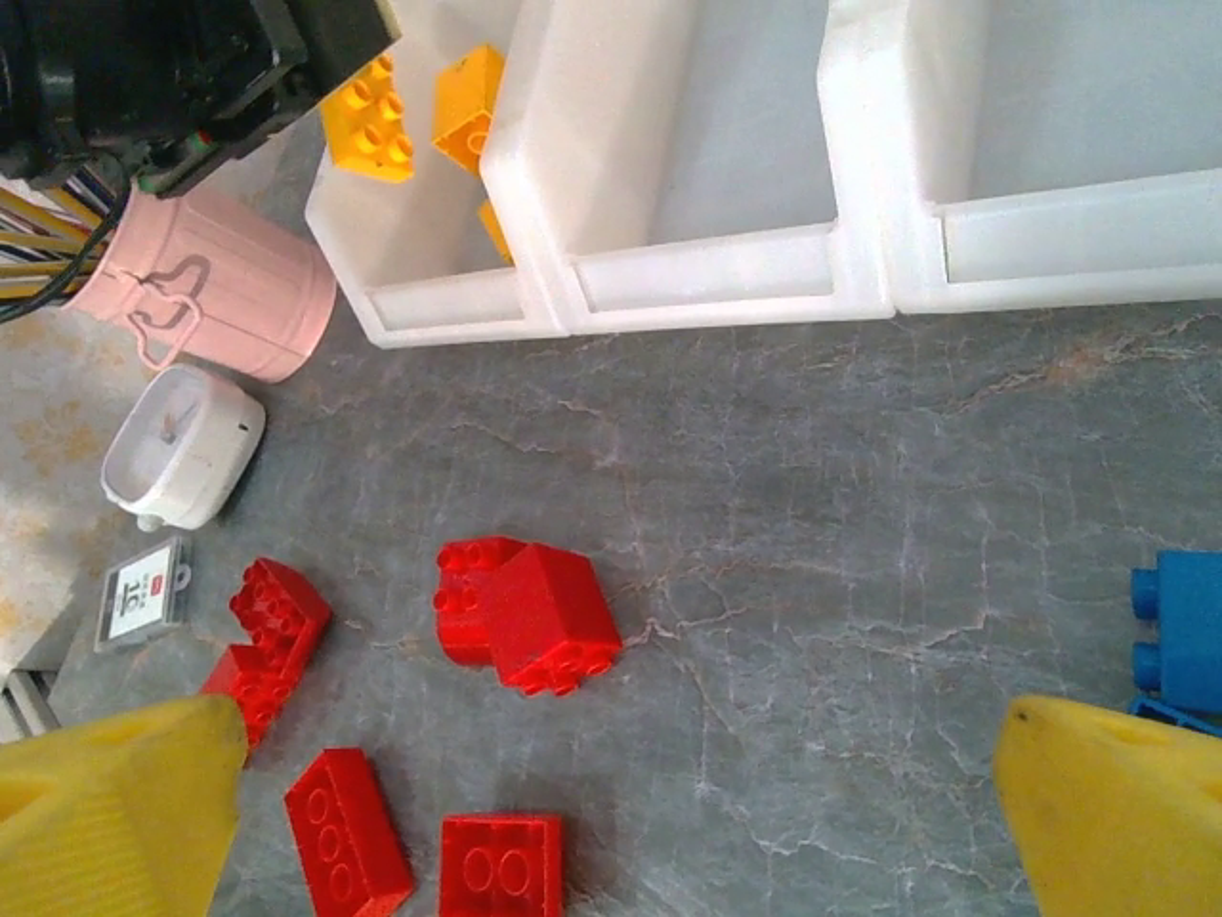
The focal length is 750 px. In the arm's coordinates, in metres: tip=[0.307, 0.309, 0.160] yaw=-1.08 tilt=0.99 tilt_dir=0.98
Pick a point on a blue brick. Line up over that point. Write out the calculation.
Blue brick: at (1180, 631)
Where the gripper would land: (927, 741)
Offset right in the image: about 0.061 m
Offset up in the image: about 0.019 m
Image right, in the arm's axes = (cos(yaw), sin(yaw)) = (cos(-1.08), sin(-1.08)) = (0.471, -0.882)
Image up, in the arm's axes = (-sin(yaw), cos(yaw)) = (0.882, 0.471)
Move = offset right * image right + offset up * image up = 0.061 * (0.471, -0.882) + 0.019 * (0.882, 0.471) = (0.045, -0.045) m
Target = tip + move = (0.307, 0.309) + (0.045, -0.045) = (0.352, 0.264) m
Distance to move = sqrt(0.045^2 + (-0.045)^2) = 0.064 m
Already lined up (within 0.02 m)? 0.064 >= 0.02, so no
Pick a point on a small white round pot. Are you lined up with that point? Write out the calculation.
Small white round pot: at (184, 444)
Where the gripper would land: (927, 741)
Offset right in the image: about -0.360 m
Offset up in the image: about 0.156 m
Image right, in the arm's axes = (cos(yaw), sin(yaw)) = (cos(-1.08), sin(-1.08)) = (0.471, -0.882)
Image up, in the arm's axes = (-sin(yaw), cos(yaw)) = (0.882, 0.471)
Move = offset right * image right + offset up * image up = -0.360 * (0.471, -0.882) + 0.156 * (0.882, 0.471) = (-0.032, 0.391) m
Target = tip + move = (0.307, 0.309) + (-0.032, 0.391) = (0.275, 0.700) m
Distance to move = sqrt((-0.032)^2 + 0.391^2) = 0.392 m
Lined up (within 0.02 m)? 0.392 >= 0.02, so no
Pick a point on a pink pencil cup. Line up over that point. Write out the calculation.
Pink pencil cup: at (220, 277)
Where the gripper would land: (927, 741)
Offset right in the image: about -0.303 m
Offset up in the image: about 0.229 m
Image right, in the arm's axes = (cos(yaw), sin(yaw)) = (cos(-1.08), sin(-1.08)) = (0.471, -0.882)
Image up, in the arm's axes = (-sin(yaw), cos(yaw)) = (0.882, 0.471)
Move = offset right * image right + offset up * image up = -0.303 * (0.471, -0.882) + 0.229 * (0.882, 0.471) = (0.059, 0.375) m
Target = tip + move = (0.307, 0.309) + (0.059, 0.375) = (0.366, 0.684) m
Distance to move = sqrt(0.059^2 + 0.375^2) = 0.380 m
Already lined up (within 0.02 m)? 0.380 >= 0.02, so no
